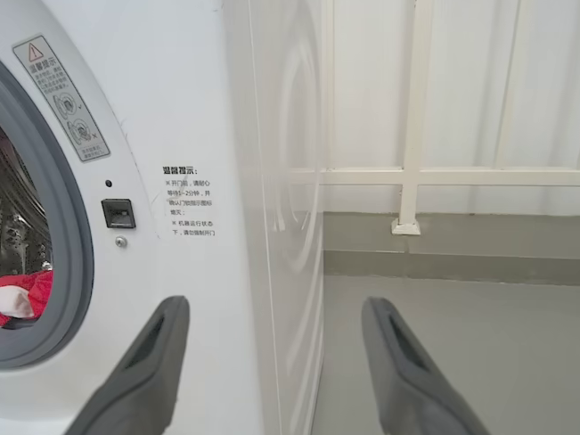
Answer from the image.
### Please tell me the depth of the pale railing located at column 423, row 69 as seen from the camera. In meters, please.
Somewhere near 1.125 m.

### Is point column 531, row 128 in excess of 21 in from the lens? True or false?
true

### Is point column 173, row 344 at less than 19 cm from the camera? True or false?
true

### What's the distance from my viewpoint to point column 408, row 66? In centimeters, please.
About 123.3 cm.

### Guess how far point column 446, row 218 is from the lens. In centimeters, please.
It's roughly 136.2 cm from the lens.

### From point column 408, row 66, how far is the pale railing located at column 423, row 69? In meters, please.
About 0.116 m apart.

